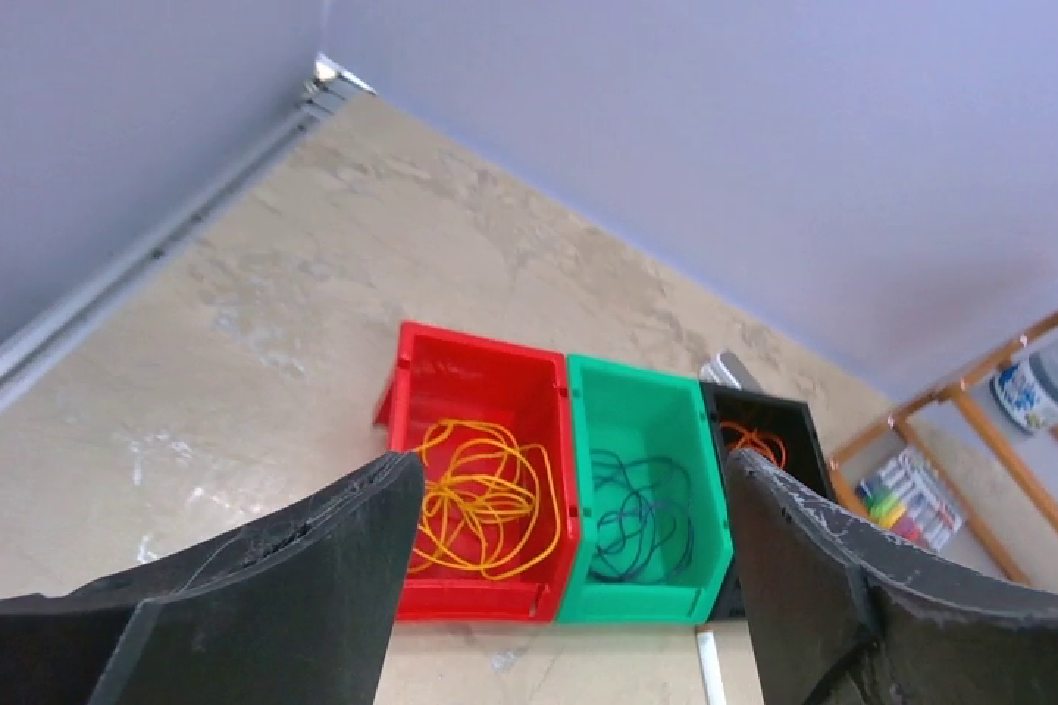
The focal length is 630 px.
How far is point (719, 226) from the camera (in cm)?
68.3
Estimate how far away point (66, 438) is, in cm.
36.1
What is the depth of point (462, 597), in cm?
37.8
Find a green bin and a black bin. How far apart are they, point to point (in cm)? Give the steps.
Green bin: at (657, 547), depth ≈ 50.2 cm
Black bin: at (770, 414), depth ≈ 56.4 cm
Difference across the image ≈ 14.6 cm
Depth difference = 56.4 − 50.2 = 6.2 cm
Total distance = √(difference across the image² + depth difference²) = √(14.6² + 6.2²) = 15.9 cm
